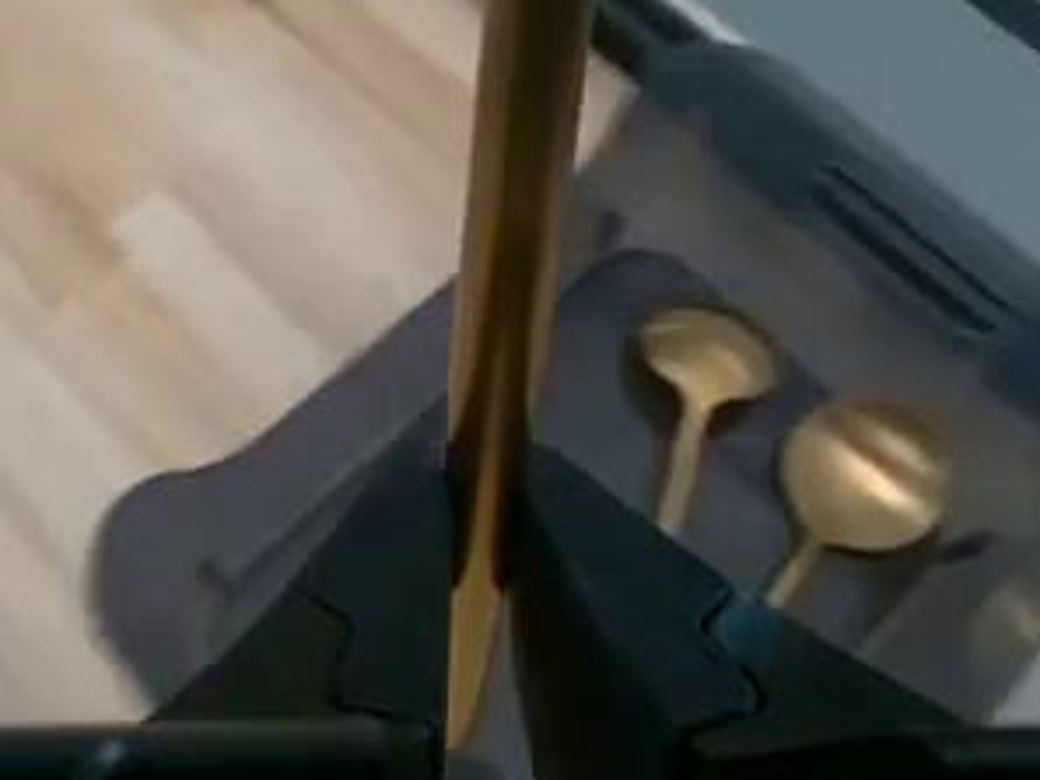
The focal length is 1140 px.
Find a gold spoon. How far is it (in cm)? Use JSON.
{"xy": [863, 456], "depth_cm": 28.7}
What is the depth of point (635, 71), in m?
0.358
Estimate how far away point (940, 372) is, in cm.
31.5
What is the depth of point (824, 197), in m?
0.271
